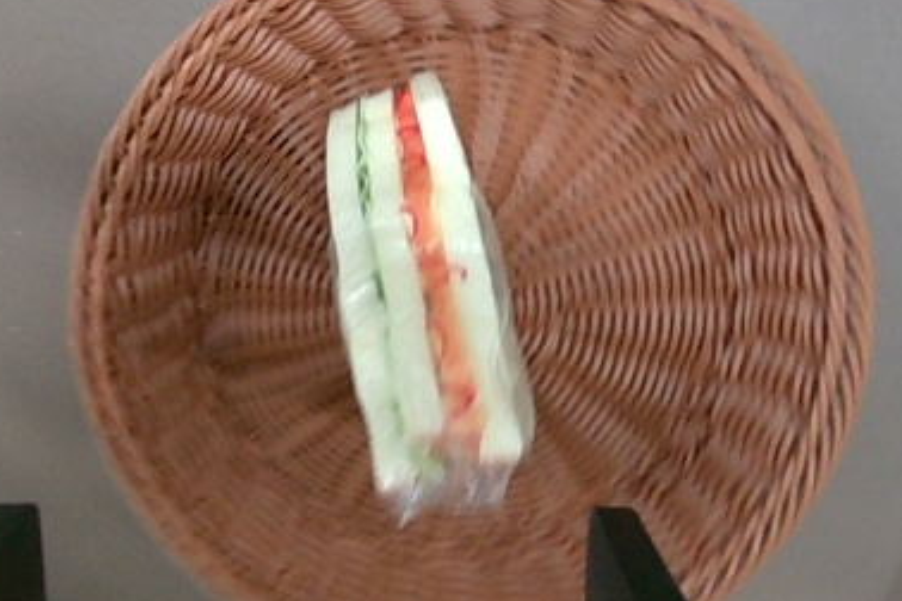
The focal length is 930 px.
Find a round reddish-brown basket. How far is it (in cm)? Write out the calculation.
Location: (662, 175)
Edge pixels: (109, 458), (830, 129)
Size in pixels = sqrt((830 - 109)^2 + (458 - 129)^2) = 793 px
Real size: about 29.0 cm
Distance = focal length * real size / size in pixels = 930 * 29.0 / 793 = 34.0 cm
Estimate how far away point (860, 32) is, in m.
0.36
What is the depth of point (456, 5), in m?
0.34
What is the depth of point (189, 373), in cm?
38.5
